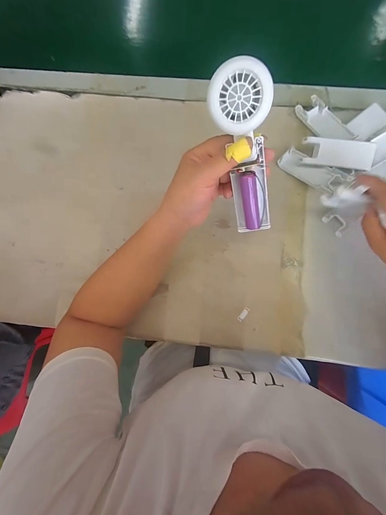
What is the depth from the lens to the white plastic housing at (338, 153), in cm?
36.2
